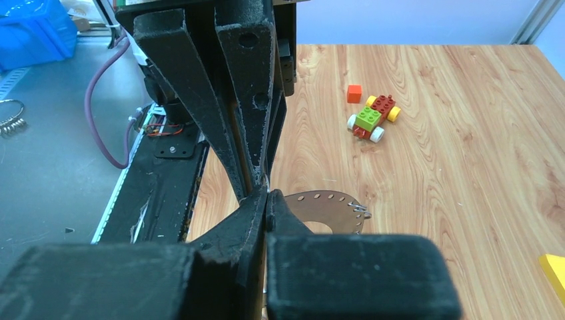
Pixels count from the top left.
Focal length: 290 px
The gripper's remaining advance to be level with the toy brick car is 31.5 cm.
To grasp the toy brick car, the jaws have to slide right.
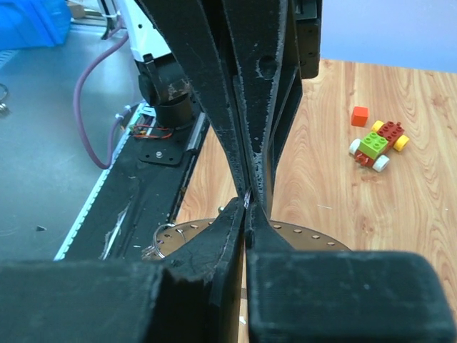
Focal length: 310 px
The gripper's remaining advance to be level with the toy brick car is 24.8 cm.
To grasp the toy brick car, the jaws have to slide right.
